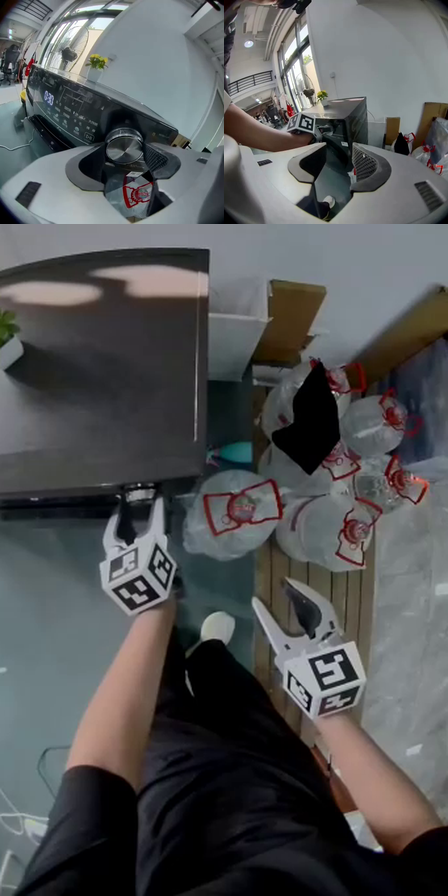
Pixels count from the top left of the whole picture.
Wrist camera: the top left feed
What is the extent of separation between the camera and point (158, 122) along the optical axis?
0.298ft

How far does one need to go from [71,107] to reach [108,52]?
1.026 meters

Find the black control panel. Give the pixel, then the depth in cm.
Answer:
(65, 112), 11.1 cm

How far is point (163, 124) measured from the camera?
9.1 centimetres

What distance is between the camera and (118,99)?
0.309 ft

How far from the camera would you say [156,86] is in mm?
700

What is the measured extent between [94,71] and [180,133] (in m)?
1.451

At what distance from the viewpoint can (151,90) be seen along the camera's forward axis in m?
0.733

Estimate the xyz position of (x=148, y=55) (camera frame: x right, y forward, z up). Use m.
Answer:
(0.442, 0.621, 0.759)

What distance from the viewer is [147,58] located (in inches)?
24.97

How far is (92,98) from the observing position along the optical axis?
3.80 inches

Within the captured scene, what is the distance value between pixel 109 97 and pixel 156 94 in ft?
2.886

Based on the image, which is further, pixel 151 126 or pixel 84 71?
pixel 84 71

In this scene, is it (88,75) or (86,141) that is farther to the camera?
(88,75)

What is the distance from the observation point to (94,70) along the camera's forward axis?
30.8 cm

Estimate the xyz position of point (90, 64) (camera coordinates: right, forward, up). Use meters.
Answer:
(-0.116, 0.294, 0.242)

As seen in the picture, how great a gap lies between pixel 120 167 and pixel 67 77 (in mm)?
207

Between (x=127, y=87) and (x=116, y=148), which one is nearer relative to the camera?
(x=116, y=148)
